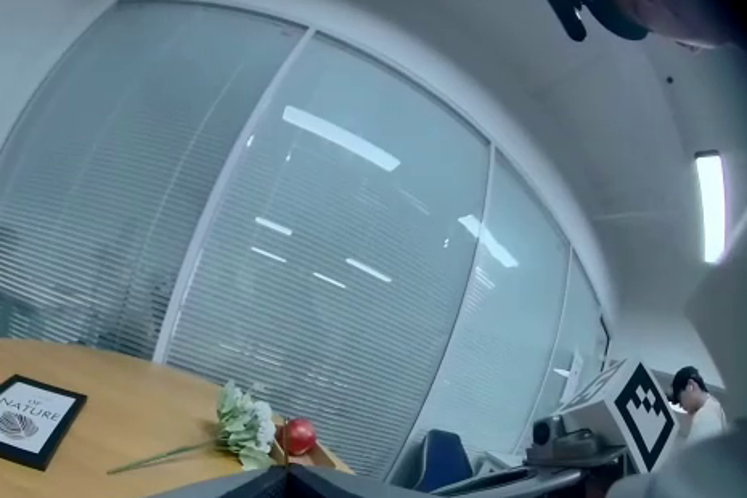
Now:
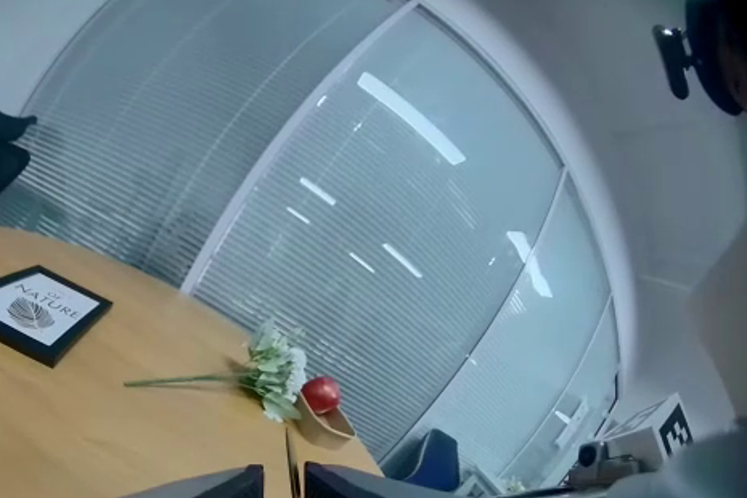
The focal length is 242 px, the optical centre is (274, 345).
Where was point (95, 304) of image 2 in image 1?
[72, 401]
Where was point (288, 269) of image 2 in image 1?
[255, 309]
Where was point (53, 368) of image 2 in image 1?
[45, 471]
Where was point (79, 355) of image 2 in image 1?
[65, 454]
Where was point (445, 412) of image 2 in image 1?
[442, 403]
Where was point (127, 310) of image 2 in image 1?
[102, 399]
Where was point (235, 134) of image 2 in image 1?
[176, 191]
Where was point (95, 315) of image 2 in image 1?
[73, 412]
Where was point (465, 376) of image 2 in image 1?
[456, 366]
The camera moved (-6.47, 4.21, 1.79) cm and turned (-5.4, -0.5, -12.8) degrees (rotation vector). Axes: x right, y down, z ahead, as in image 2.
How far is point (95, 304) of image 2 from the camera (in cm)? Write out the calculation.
In image 1: (72, 401)
Lens distortion: too large to triangulate
Depth ≈ 33.1 cm
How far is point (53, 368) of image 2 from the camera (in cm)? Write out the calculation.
In image 1: (45, 471)
Lens distortion: too large to triangulate
Depth ≈ 20.2 cm
